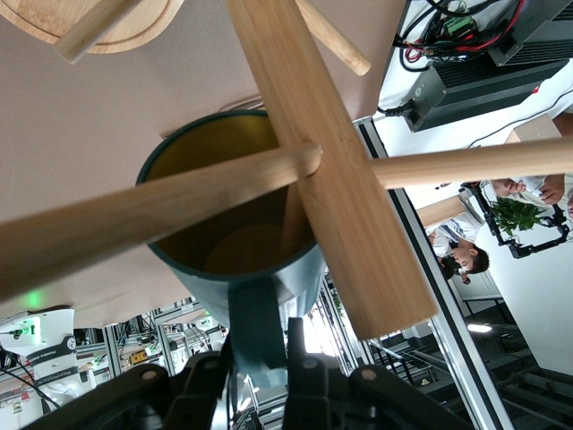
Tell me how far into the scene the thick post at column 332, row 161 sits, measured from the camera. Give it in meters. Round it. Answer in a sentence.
The range from the camera to the thick post at column 332, row 161 is 0.10 m.
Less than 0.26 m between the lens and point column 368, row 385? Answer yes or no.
yes
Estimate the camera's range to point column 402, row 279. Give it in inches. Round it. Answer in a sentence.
Seen from the camera, point column 402, row 279 lies at a depth of 4 in.
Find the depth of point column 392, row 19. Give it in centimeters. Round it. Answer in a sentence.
From where the picture was taken, point column 392, row 19 is about 41 cm away.
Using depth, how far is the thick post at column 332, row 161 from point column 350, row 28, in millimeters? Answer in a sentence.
The thick post at column 332, row 161 and point column 350, row 28 sit about 368 mm from each other.
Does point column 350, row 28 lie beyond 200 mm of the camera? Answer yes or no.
yes
